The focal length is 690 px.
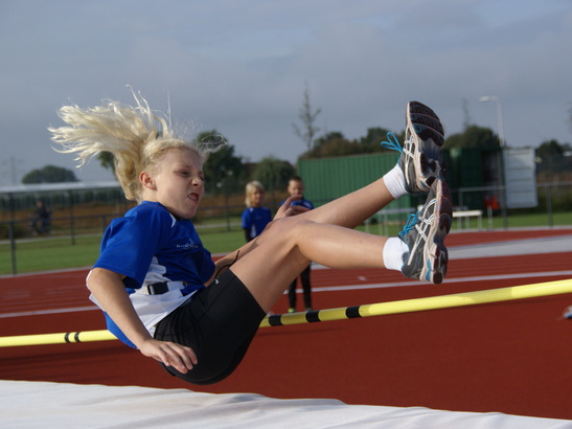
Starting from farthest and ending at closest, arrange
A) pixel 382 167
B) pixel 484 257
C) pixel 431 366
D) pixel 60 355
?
pixel 382 167 → pixel 484 257 → pixel 60 355 → pixel 431 366

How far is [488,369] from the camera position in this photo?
14.1 feet

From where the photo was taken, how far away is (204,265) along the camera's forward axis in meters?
3.03

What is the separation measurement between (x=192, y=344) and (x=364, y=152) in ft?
115

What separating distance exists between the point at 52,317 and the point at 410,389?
17.3 ft

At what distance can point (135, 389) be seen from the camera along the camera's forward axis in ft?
11.0

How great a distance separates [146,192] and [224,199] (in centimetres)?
2479

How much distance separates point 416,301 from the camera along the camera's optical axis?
256 centimetres

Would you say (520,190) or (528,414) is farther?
(520,190)

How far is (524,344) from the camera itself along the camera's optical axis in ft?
16.1

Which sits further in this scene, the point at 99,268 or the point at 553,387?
the point at 553,387

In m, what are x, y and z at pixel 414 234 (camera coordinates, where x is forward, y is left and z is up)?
(2.35, -0.44, -0.07)

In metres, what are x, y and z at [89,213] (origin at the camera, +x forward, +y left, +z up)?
(29.36, 8.27, 0.02)

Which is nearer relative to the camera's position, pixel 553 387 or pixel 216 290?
pixel 216 290

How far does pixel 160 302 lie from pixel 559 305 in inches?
187

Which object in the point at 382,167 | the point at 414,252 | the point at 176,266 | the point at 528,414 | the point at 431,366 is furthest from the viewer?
the point at 382,167

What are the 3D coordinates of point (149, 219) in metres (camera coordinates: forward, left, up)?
(2.60, 0.51, -0.02)

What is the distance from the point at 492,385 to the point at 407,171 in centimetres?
190

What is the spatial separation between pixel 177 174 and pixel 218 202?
2519 cm

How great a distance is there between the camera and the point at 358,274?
34.2 feet

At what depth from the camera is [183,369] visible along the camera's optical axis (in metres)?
2.38

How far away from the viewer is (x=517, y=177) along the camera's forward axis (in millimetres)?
29198

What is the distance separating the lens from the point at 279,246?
2.61m
